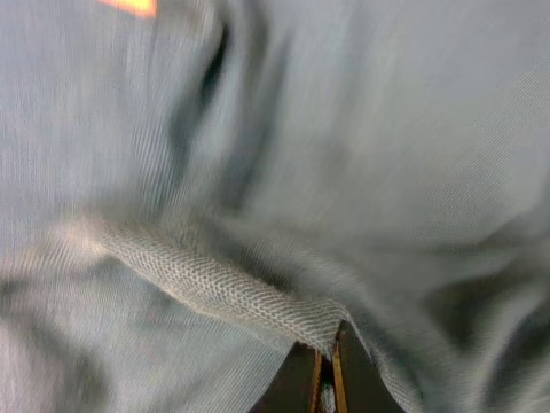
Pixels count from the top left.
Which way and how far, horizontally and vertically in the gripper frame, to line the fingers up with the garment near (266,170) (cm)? Left: 2.5 cm, up: 2.0 cm
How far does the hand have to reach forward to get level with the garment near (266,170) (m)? Around 0.068 m
